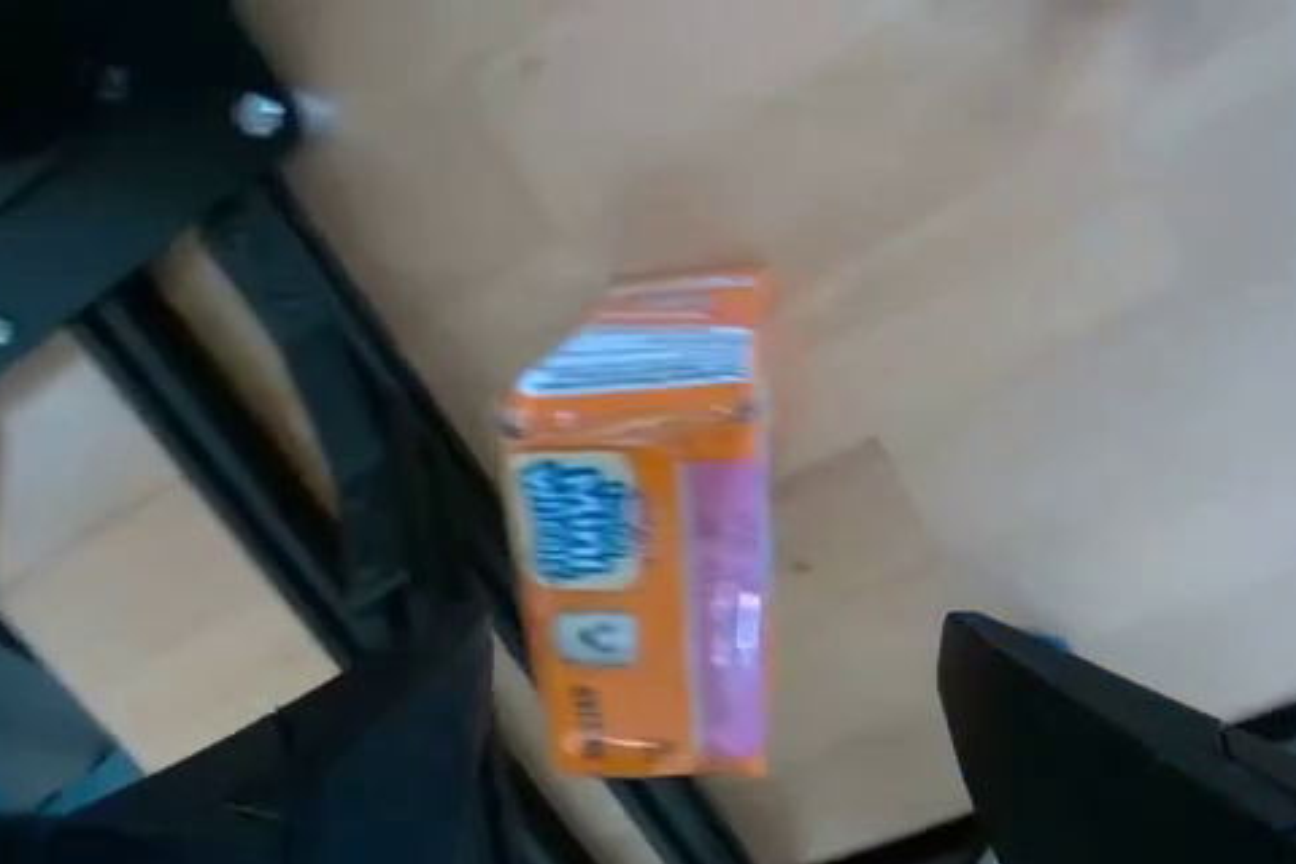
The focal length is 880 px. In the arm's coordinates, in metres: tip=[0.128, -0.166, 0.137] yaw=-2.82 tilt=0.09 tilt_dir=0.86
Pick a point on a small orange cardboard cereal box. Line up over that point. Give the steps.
Small orange cardboard cereal box: at (638, 406)
Where the gripper would land: (711, 558)
Error right in the image ≈ -0.011 m
Error up in the image ≈ 0.023 m
Image right, in the arm's axes = (cos(yaw), sin(yaw)) = (cos(-2.82), sin(-2.82)) = (-0.949, -0.316)
Image up, in the arm's axes = (-sin(yaw), cos(yaw)) = (0.316, -0.949)
Move = error right · image right + error up · image up = -0.011 · (-0.949, -0.316) + 0.023 · (0.316, -0.949) = (0.018, -0.018) m
New position = tip + move = (0.128, -0.166) + (0.018, -0.018) = (0.146, -0.184) m
Length of the move = √(0.018² + (-0.018)²) = 0.025 m
Lined up to begin with (within 0.02 m)? 0.025 ≥ 0.02, so no
